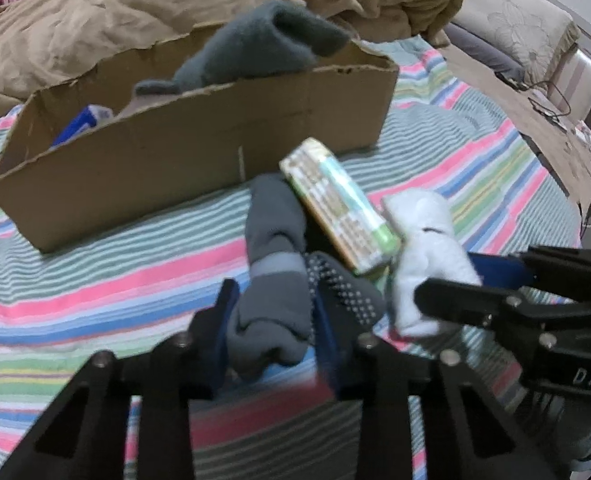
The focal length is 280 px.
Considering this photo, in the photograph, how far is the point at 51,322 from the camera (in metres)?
0.10

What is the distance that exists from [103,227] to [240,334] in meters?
0.11

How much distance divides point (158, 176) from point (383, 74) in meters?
0.14

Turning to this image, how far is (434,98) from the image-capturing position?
0.33 metres

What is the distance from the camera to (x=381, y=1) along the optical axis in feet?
1.09

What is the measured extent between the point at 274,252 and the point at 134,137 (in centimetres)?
8.0

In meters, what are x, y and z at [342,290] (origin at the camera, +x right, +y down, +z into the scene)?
(0.018, 0.020, 0.105)

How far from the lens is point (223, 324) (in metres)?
0.09

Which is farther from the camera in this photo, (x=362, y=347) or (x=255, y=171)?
(x=255, y=171)

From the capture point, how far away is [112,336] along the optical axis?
0.10 metres

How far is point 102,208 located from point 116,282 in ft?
0.14

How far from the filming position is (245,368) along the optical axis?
0.288 ft

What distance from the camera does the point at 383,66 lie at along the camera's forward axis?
0.498 feet

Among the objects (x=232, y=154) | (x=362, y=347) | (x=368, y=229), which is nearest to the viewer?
(x=362, y=347)

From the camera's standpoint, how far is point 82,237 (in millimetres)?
127

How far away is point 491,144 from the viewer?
261mm

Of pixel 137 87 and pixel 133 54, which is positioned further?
pixel 133 54

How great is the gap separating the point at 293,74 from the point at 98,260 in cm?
13.9

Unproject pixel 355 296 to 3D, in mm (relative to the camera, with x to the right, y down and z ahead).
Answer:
(23, 22, 103)

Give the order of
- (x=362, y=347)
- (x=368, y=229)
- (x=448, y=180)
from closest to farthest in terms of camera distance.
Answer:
(x=362, y=347), (x=368, y=229), (x=448, y=180)

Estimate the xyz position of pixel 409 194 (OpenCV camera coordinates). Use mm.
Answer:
(67, -26, 151)

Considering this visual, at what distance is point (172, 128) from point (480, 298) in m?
0.15

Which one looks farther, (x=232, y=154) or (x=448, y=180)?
(x=448, y=180)
